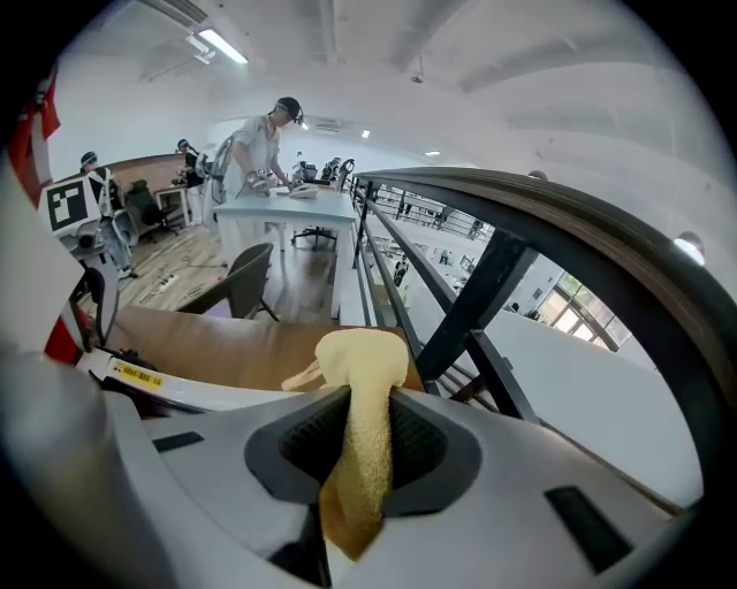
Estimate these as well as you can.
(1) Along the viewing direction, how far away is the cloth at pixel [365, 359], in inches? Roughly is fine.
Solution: About 4 in from the camera.
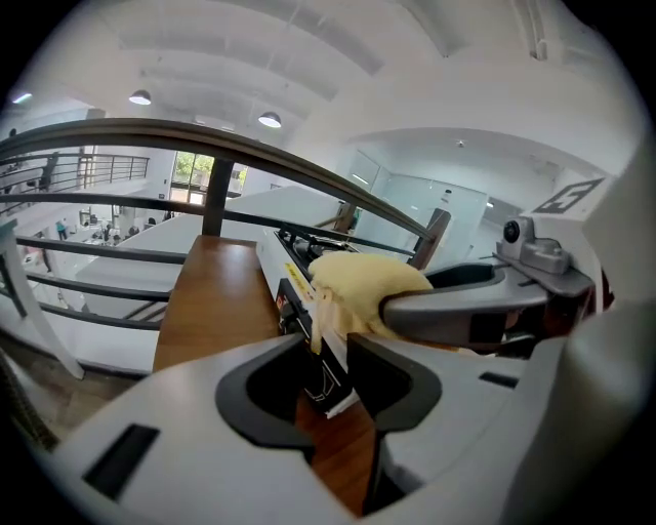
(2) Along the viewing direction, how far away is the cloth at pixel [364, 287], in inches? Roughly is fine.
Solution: About 4 in from the camera.
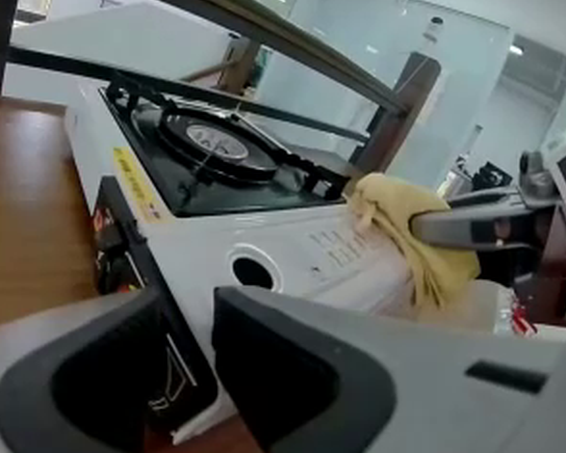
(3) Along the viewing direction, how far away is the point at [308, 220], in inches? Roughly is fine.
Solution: About 9 in from the camera.
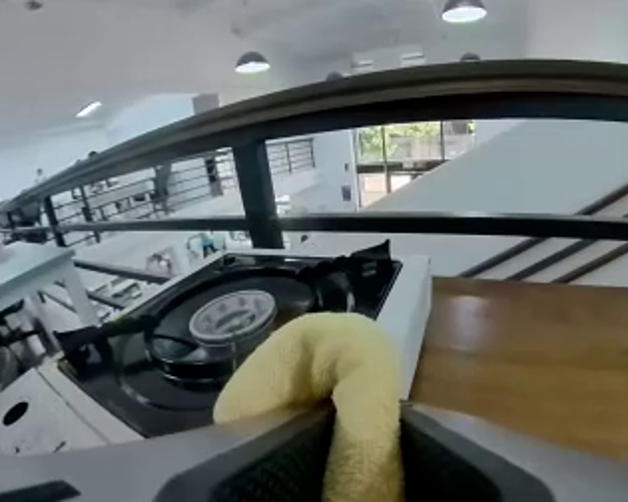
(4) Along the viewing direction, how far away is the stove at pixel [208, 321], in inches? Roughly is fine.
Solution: About 9 in from the camera.
